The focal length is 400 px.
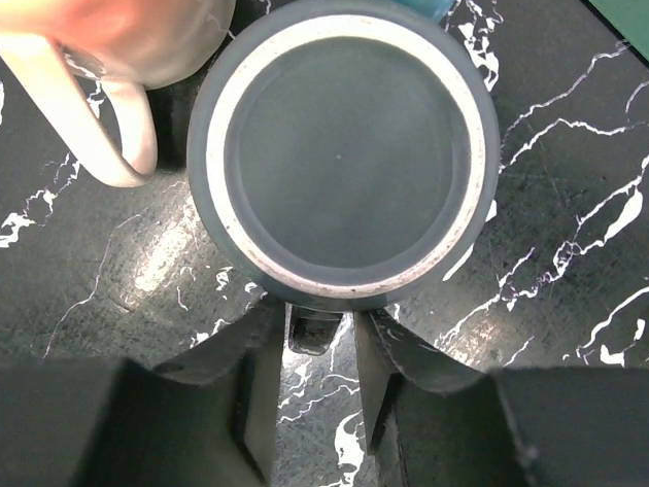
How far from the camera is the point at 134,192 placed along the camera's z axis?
0.186m

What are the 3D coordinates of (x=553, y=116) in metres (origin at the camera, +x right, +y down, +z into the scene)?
(0.106, -0.059, 0.183)

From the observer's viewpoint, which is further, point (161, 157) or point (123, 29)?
point (161, 157)

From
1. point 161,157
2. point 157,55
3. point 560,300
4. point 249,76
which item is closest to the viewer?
point 249,76

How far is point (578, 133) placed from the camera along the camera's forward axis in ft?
0.608

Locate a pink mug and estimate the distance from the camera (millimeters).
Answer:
(120,26), 110 millimeters

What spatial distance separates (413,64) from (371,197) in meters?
0.036

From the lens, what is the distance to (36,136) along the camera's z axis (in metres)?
0.179

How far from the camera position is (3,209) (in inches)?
7.33

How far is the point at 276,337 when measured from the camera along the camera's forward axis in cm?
10.7

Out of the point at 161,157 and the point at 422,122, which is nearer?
the point at 422,122

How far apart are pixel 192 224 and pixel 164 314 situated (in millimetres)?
48

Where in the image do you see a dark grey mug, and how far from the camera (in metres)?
(345, 149), 0.107 metres

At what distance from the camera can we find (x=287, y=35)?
10.1 cm

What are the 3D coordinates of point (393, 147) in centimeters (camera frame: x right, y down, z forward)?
(1.8, -2.6, 10.8)

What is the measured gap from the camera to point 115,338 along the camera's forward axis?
0.202 metres

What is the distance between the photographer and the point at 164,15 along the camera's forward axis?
0.394 ft

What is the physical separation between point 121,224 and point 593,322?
24.4 centimetres

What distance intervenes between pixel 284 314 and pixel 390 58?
0.079 meters
